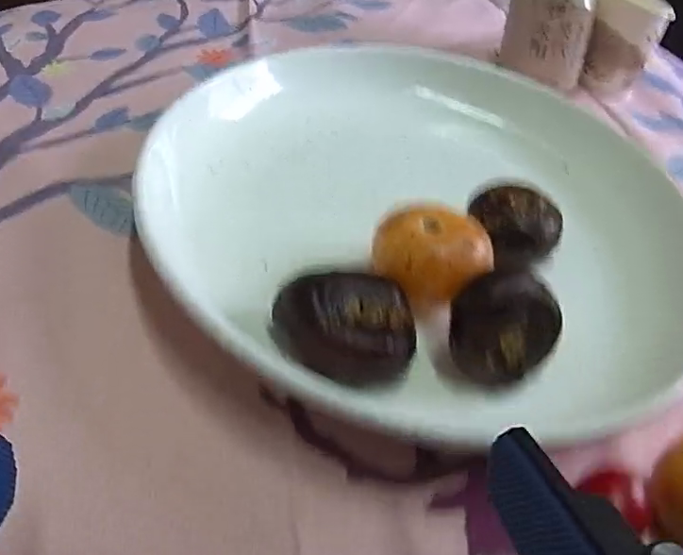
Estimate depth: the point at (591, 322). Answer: About 22.6 centimetres.
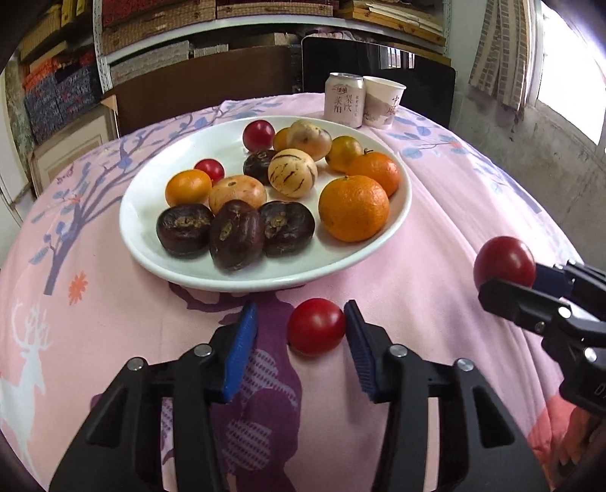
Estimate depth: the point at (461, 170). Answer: About 24.6 centimetres.
